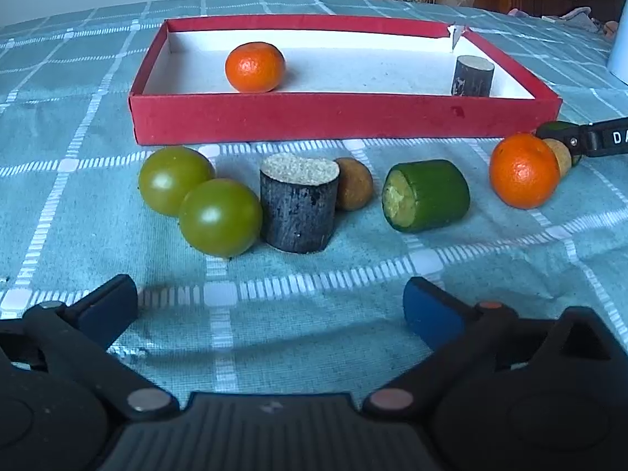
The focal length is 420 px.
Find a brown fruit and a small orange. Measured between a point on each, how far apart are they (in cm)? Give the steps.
Brown fruit: at (355, 181), depth ≈ 19.4 cm
Small orange: at (256, 65), depth ≈ 29.0 cm
Difference in the image plane ≈ 9.7 cm
Depth difference = 29.0 - 19.4 = 9.6 cm
Total distance = √(difference in the image plane² + depth difference²) = √(9.7² + 9.6²) = 13.6 cm
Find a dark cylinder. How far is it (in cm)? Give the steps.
Position in the image: (299, 188)
Opposite edges: (291, 252), (301, 157)
Size in the image = √((301 - 291)² + (252 - 157)²) = 96 px
Actual size ≈ 4.2 cm
Distance = focal length · actual size / size in the image = 420 · 4.2 / 96 = 18.4 cm
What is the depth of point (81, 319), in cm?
9.6
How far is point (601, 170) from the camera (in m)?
0.24
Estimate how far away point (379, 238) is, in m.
0.19
